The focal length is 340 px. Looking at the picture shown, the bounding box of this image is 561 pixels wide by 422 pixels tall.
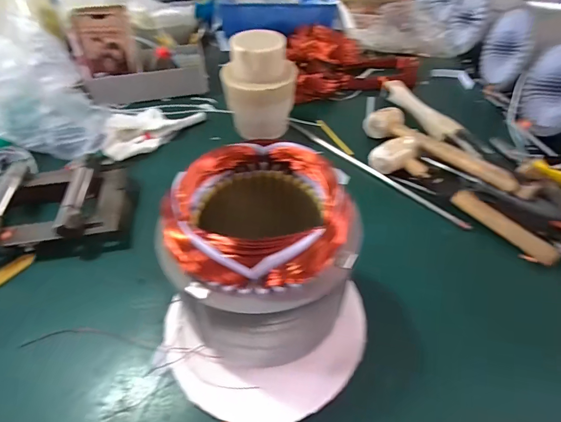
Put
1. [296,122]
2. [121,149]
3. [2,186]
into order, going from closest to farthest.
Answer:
[2,186] < [121,149] < [296,122]

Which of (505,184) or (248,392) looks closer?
(248,392)

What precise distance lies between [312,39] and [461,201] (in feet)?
1.86

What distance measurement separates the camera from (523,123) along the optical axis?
64.1 cm

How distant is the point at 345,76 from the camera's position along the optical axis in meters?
0.73

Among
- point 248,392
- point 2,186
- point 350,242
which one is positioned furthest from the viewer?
point 2,186

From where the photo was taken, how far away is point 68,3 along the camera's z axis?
63.5cm

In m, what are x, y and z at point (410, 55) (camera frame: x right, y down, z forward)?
(0.312, -0.371, 0.823)

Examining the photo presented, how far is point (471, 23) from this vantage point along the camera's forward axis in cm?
77.9

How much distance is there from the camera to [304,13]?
840 mm

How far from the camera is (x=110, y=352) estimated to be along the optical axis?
408 millimetres

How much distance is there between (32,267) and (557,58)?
2.789ft

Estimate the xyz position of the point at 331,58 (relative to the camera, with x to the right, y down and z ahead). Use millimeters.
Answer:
(117, -347, 784)

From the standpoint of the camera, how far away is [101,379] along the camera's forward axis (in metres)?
0.40

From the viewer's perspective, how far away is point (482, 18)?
758 mm

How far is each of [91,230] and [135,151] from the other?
18.3 cm

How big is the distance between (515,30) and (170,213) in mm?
770

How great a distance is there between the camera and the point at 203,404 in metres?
0.31

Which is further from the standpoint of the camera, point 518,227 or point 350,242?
point 518,227

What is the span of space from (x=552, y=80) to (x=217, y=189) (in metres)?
0.63

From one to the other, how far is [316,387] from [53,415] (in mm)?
285

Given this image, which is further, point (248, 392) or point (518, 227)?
point (518, 227)

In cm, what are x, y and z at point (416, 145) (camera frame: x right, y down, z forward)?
(20.9, -10.0, 52.7)
